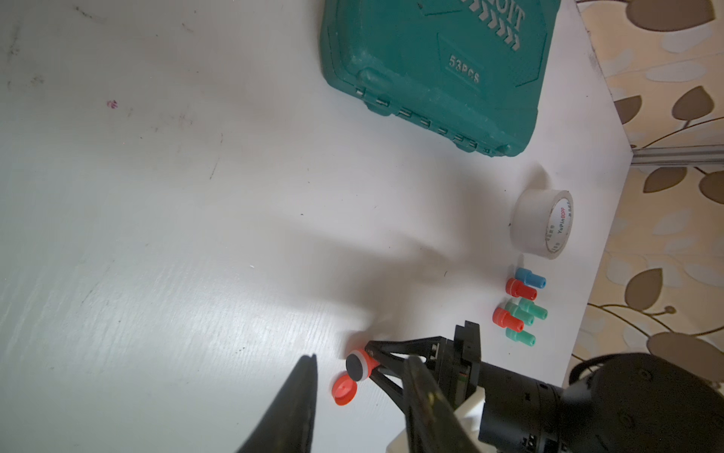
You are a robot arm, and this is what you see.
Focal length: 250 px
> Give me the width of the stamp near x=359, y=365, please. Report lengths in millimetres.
27 millimetres.
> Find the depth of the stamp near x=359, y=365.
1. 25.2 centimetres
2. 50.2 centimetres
1
